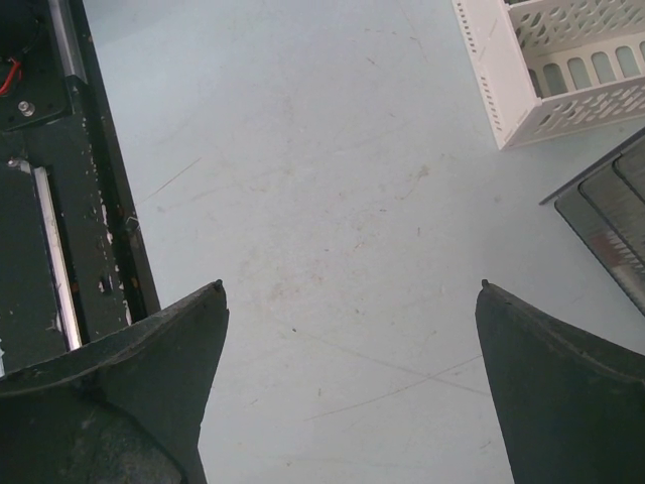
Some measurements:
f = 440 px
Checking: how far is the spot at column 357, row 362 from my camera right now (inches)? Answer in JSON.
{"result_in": 14.7}
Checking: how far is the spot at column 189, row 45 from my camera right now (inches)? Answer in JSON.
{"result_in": 17.6}
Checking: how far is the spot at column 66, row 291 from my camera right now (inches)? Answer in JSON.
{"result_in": 16.3}
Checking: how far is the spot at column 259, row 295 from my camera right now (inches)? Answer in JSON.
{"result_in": 15.5}
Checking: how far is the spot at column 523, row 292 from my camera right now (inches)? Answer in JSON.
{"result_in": 14.4}
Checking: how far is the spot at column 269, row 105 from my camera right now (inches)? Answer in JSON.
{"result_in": 16.7}
